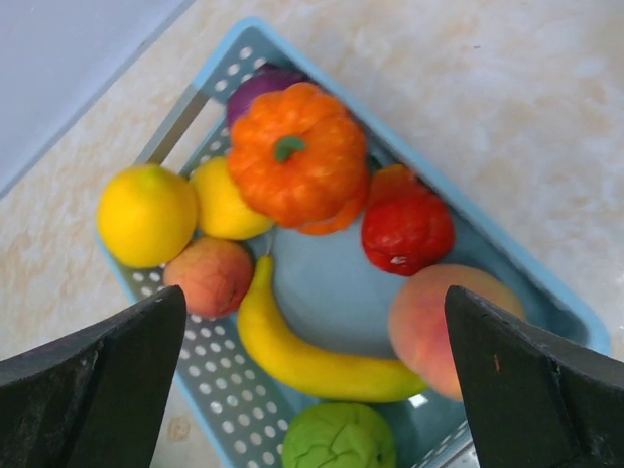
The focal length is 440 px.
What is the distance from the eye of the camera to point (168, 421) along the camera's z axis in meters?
0.40

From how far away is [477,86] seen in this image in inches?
11.85

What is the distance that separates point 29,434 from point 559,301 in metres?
0.20

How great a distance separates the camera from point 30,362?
0.08m

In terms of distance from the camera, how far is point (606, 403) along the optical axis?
64 mm

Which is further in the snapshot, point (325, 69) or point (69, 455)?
point (325, 69)

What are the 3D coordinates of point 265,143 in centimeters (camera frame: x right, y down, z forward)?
(-2.5, -5.0, 24.1)

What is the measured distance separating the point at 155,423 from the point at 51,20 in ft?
1.51

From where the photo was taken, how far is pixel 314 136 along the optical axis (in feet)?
0.76

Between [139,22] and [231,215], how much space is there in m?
0.29

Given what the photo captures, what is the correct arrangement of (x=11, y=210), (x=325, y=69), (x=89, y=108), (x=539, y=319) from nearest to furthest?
1. (x=539, y=319)
2. (x=325, y=69)
3. (x=89, y=108)
4. (x=11, y=210)

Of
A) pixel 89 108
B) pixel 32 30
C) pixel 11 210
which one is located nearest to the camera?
pixel 32 30

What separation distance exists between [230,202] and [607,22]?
27.4 cm

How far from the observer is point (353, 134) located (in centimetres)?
23.6

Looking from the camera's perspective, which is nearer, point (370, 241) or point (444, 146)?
point (370, 241)

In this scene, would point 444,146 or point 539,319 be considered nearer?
point 539,319

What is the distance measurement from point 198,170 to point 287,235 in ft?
0.28

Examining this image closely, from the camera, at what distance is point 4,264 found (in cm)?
56.4

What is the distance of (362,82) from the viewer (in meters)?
0.34

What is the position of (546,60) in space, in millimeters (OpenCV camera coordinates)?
(155, -115, 281)

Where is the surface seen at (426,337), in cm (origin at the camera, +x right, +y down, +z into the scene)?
(6.1, 5.5, 22.9)

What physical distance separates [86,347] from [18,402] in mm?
24

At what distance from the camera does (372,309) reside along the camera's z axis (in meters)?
0.31
